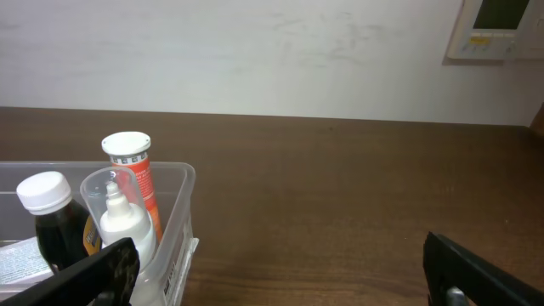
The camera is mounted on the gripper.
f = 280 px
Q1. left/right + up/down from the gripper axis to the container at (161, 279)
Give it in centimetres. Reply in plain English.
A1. It needs 6.8 cm left and 7.4 cm down.

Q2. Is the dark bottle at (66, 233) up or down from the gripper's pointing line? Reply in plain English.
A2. It's down.

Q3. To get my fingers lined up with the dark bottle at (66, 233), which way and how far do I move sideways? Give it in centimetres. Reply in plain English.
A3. About 16.2 cm left, I think.

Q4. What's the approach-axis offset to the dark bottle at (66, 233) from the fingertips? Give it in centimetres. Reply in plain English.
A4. That'd be 9.8 cm.

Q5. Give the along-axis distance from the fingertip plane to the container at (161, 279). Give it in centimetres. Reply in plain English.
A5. About 5.2 cm.

